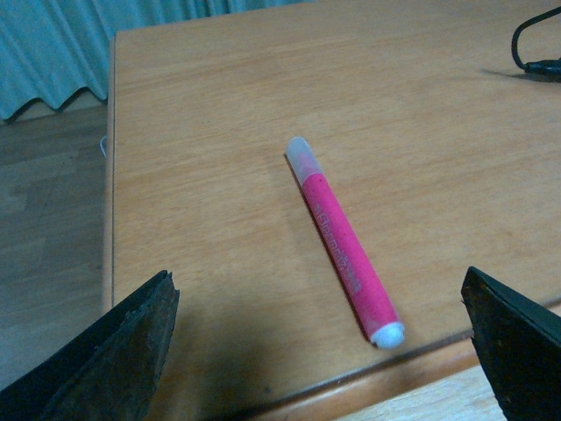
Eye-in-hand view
**Where along the depth axis is the surface at (x=215, y=389), counting from the camera (centimeters)? Just the number.**
13.6

**Compare the depth of the surface at (x=53, y=337) and the surface at (x=366, y=224); which is closer to the camera?**
surface at (x=366, y=224)

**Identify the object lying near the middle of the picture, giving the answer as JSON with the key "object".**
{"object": "marker"}

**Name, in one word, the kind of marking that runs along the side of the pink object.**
Lettering

**Which is closer to the camera if you compare the marker near (x=344, y=241) and the surface at (x=22, y=91)?**
marker near (x=344, y=241)

**What is the distance between the camera and the surface at (x=174, y=80) (centimeters)? Just the number.**
31.0

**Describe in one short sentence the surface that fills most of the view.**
It is a light brown, wooden-looking tabletop.

